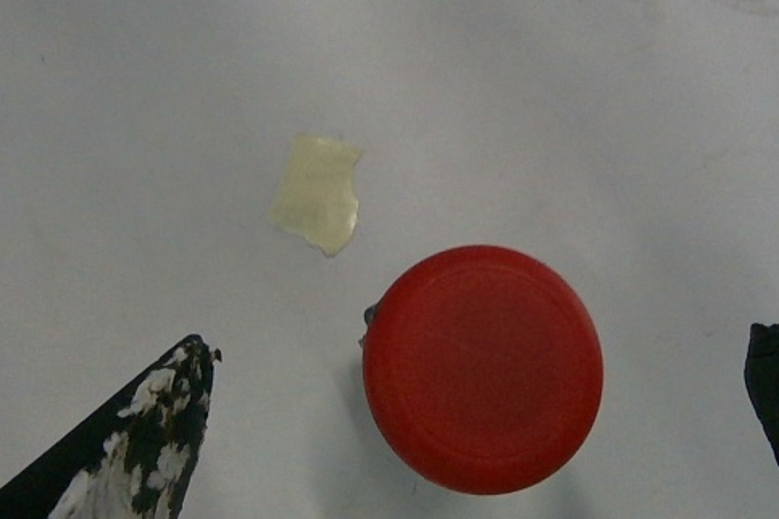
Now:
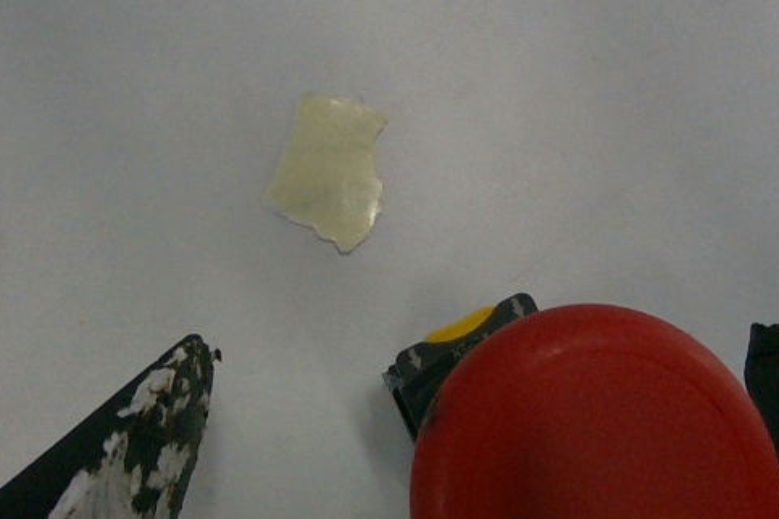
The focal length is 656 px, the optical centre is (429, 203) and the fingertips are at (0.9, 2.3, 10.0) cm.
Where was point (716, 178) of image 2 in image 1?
[623, 190]
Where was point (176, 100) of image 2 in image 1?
[197, 142]
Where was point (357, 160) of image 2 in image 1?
[338, 184]
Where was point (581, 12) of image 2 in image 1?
[513, 65]
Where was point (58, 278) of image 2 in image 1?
[104, 282]
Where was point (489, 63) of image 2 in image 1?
[441, 107]
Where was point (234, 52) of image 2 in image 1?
[241, 104]
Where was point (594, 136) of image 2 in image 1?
[525, 160]
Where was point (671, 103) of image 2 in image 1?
[586, 134]
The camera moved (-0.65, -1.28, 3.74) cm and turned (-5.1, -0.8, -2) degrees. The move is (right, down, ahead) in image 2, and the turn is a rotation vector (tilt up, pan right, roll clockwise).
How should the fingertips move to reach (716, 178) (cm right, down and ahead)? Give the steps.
Same point in image 1: (623, 190)
Lens distortion: small
With the camera's turn undone = (623, 190) rotated by (5.1, 0.8, 2) degrees = (635, 138)
Disparity in x = 635 - 716 = -81 px
Pixels from centre = 635 - 429 = 206 px
Depth = (focal length * move right - pixels from centre * move ahead) / disparity = (656 * (-0.65) - 206 * 3.74) / (-81) = (-426.4 - 770.44) / (-81) = -1196.84 / (-81) = 14.8 cm
Right of the camera = (x - centre x) * depth / focal length = (716 - 429) * 14.8 / 656 = 6.5 cm
Down from the camera = (y - centre y) * depth / focal length = (178 - 203) * 14.8 / 656 = -0.6 cm
Offset = (right, down, depth) - fingertips = (6.5, -0.6, 14.8) - (0.9, 2.3, 10.0) = (5.6, -2.9, 4.8) cm
If I closed now, would that point be between the fingertips? no
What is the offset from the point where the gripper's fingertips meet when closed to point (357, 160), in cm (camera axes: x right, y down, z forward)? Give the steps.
Same point in image 1: (338, 184)
Lens distortion: small
With the camera's turn undone = (338, 184) rotated by (5.1, 0.8, 2) degrees = (348, 122)
Disparity in y = 122 - 160 = -38 px
Pixels from centre = 122 - 203 = -81 px
Depth = (focal length * move down - pixels from centre * move ahead) / disparity = (656 * (-1.28) - (-81) * 3.74) / (-38) = (-839.68 - (-302.94)) / (-38) = -536.74 / (-38) = 14.1 cm
Right of the camera = (x - centre x) * depth / focal length = (357 - 429) * 14.1 / 656 = -1.5 cm
Down from the camera = (y - centre y) * depth / focal length = (160 - 203) * 14.1 / 656 = -0.9 cm
Offset = (right, down, depth) - fingertips = (-1.5, -0.9, 14.1) - (0.9, 2.3, 10.0) = (-2.4, -3.2, 4.1) cm
If I closed now, would that point be between the fingertips? no
